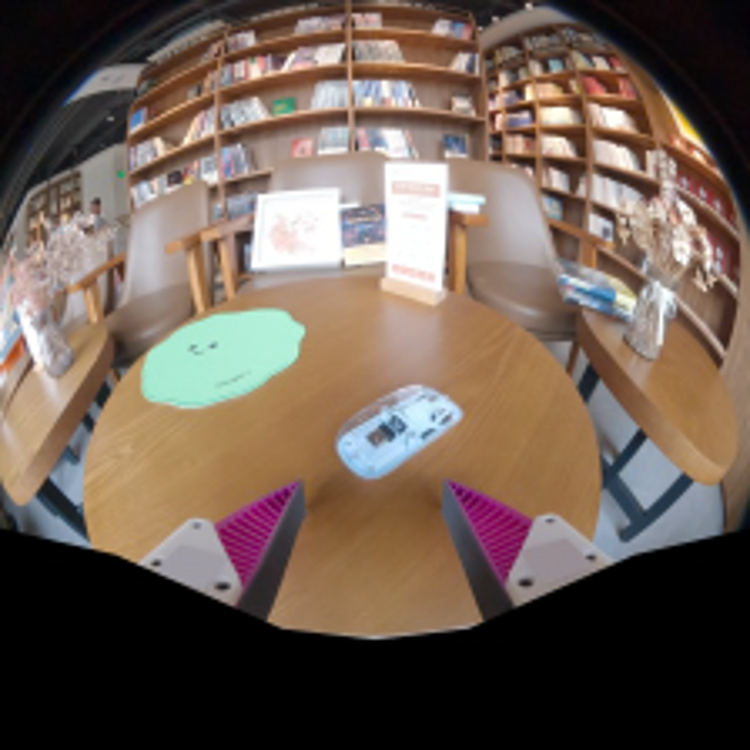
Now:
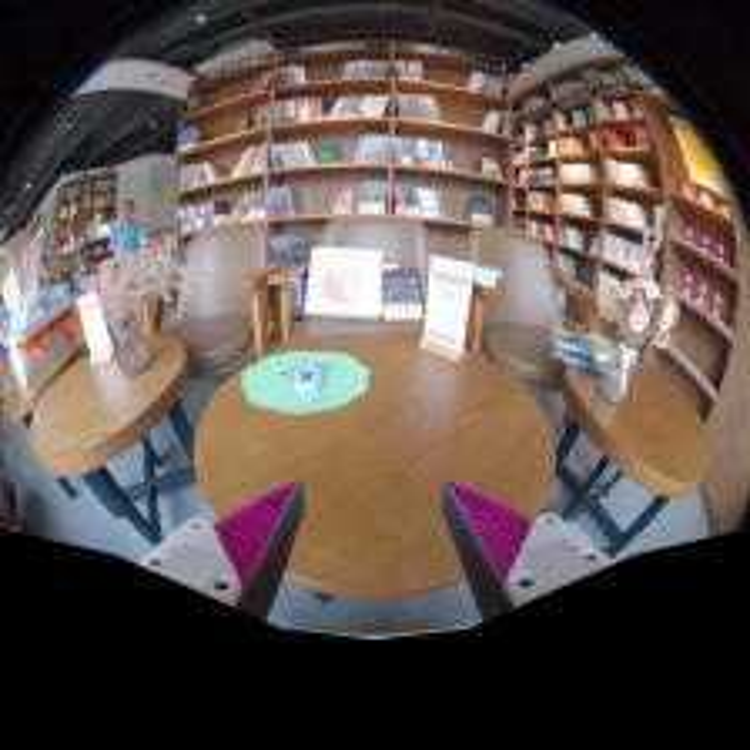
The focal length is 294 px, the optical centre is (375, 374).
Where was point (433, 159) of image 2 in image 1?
[397, 98]
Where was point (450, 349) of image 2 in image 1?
[425, 289]
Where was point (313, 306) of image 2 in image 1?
[261, 260]
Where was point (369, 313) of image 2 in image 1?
[328, 259]
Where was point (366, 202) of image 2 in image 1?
[326, 148]
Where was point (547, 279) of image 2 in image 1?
[537, 213]
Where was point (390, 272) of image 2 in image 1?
[349, 211]
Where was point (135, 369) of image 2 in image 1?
[61, 370]
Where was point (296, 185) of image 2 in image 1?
[250, 143]
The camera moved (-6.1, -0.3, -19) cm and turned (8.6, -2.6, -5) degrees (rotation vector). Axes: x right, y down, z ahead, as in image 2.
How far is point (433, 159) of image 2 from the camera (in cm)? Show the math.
Same point in image 1: (397, 98)
Lens distortion: too large to triangulate
Depth ≈ 158.0 cm
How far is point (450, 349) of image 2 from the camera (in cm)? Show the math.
Same point in image 1: (425, 289)
Lens distortion: small
Without the rotation = (425, 289) rotated by (-8.6, 2.6, 5) degrees = (442, 340)
Shift in y = 340 - 349 = -9 px, too small to triangulate
Depth ≈ 64.7 cm
